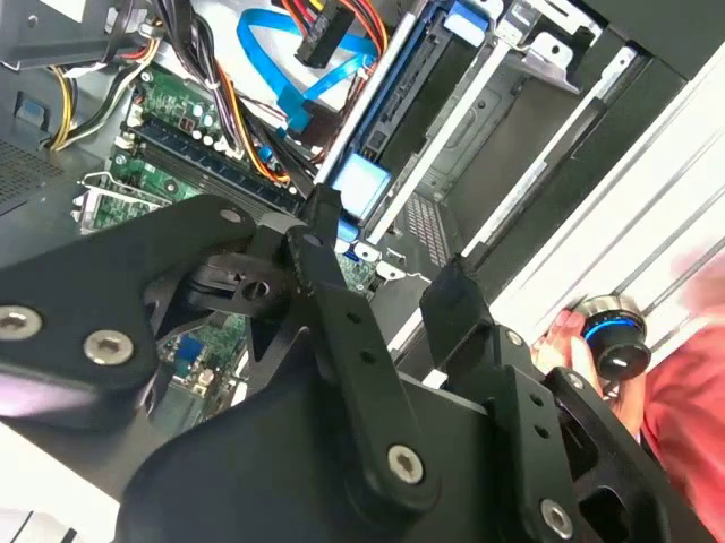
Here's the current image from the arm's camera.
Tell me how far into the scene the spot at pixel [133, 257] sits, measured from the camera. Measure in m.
About 0.078 m.

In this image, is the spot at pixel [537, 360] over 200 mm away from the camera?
yes

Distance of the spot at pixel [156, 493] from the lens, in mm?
Maybe 51 mm.

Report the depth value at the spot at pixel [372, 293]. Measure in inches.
Around 15.8 in.

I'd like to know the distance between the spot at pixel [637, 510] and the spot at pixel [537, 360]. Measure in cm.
Just about 35.9 cm.

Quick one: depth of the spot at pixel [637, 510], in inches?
I'd say 3.3 in.

